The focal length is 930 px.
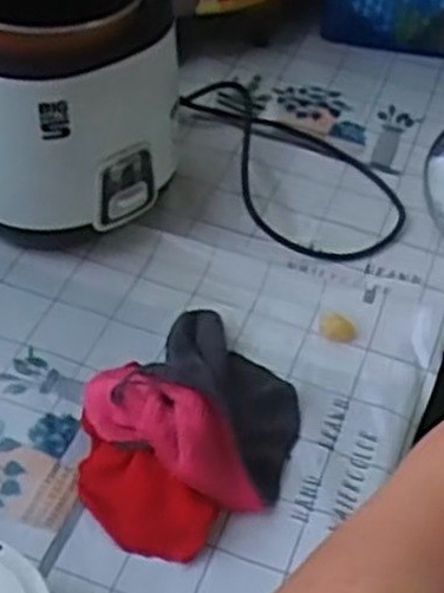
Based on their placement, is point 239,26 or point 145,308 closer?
point 145,308

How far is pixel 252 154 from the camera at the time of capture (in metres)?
0.860

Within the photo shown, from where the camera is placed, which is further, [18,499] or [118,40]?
[118,40]

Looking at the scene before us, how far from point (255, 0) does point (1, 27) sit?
377 mm

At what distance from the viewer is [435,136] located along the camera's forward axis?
0.910 meters

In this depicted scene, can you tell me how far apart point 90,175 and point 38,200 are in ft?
0.149

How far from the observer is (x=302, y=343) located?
71.5cm

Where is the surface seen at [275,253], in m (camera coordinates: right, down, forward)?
(0.045, -0.036, 0.773)

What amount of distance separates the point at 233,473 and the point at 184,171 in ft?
1.060

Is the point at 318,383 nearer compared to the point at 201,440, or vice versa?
the point at 201,440

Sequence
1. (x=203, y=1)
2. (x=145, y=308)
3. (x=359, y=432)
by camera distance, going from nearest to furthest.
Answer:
1. (x=359, y=432)
2. (x=145, y=308)
3. (x=203, y=1)

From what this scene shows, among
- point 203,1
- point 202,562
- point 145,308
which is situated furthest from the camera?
point 203,1

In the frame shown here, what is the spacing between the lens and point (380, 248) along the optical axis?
801mm

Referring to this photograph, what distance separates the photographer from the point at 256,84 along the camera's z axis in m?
0.941

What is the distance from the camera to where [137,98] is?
0.717 m

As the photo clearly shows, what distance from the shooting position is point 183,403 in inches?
23.34

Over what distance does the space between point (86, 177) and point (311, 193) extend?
9.03 inches

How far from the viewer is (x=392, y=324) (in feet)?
2.379

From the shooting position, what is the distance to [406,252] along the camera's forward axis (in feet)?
2.620

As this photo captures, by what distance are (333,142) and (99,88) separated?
288mm

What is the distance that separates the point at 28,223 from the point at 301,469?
0.947 ft

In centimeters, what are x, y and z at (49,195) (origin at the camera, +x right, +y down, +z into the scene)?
(-13.2, -7.7, 71.2)

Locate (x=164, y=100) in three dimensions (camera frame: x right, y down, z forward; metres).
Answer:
(-0.046, -0.157, 0.750)
